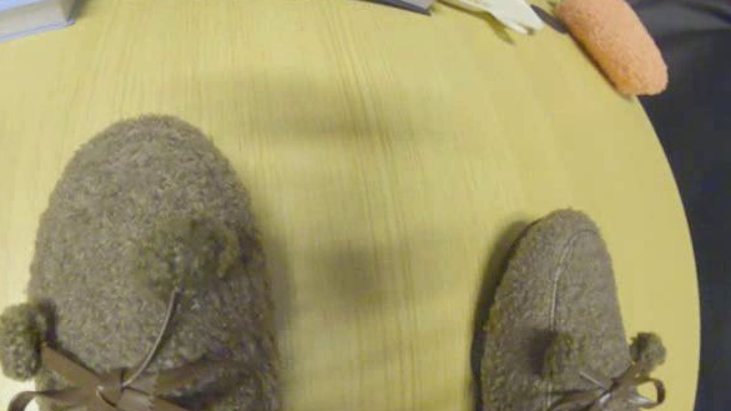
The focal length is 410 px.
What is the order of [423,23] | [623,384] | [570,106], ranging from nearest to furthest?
[623,384]
[423,23]
[570,106]

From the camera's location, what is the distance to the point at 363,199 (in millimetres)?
197

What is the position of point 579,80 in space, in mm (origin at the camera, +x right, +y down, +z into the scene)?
(251, -186, 410)

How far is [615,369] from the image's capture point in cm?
13.7

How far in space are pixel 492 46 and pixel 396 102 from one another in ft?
0.573

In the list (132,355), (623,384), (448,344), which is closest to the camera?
(132,355)

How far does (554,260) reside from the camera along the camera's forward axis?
0.562 ft

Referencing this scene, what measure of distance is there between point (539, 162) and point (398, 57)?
126mm

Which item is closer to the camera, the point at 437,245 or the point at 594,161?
the point at 437,245

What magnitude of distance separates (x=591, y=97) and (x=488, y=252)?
12.86 inches

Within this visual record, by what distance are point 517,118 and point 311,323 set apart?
0.235 metres

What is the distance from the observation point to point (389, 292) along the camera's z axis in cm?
18.2

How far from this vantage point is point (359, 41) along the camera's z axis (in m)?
0.254

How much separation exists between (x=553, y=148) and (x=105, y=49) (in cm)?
30.9

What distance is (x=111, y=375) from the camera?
7.4cm

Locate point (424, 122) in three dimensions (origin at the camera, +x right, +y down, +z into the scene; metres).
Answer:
(0.036, -0.058, 0.241)

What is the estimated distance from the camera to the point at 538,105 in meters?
0.323

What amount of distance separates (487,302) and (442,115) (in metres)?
0.131

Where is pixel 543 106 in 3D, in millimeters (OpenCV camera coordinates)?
(156, -109, 327)

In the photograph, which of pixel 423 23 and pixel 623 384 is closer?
pixel 623 384

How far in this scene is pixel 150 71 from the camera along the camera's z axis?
0.596ft

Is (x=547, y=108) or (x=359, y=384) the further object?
(x=547, y=108)

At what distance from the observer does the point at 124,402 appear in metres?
0.070
